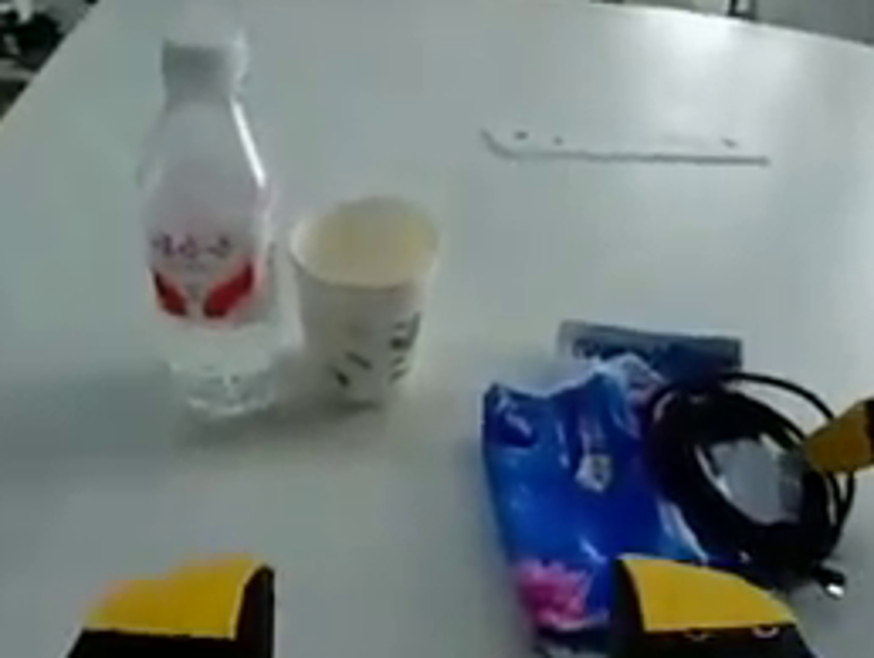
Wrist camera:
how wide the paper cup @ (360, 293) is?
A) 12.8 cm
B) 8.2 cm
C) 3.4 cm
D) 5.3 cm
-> D
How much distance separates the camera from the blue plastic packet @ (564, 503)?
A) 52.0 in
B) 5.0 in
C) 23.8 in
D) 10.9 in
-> D
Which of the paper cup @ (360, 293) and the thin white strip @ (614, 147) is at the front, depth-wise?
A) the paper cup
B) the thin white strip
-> A
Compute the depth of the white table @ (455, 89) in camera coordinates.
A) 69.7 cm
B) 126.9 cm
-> A
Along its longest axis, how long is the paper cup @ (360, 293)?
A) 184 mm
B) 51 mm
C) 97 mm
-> C
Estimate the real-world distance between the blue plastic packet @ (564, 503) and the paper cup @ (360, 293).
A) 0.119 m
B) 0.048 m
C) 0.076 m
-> A
